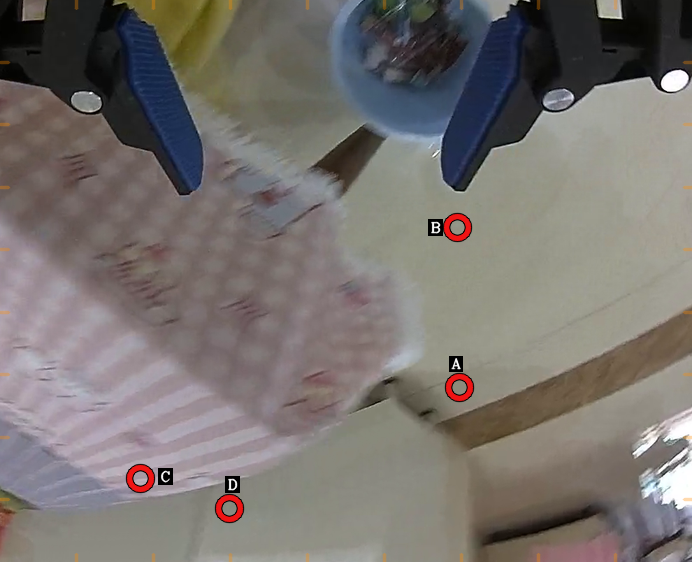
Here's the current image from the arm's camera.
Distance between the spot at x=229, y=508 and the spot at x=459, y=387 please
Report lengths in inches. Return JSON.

{"result_in": 37.4}

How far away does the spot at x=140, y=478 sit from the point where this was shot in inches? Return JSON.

{"result_in": 14.1}

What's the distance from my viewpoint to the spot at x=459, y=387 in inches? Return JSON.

{"result_in": 53.6}

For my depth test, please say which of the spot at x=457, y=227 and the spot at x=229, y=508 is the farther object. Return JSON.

{"result": "spot at x=229, y=508"}

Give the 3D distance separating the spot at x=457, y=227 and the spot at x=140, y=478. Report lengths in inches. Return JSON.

{"result_in": 32.9}

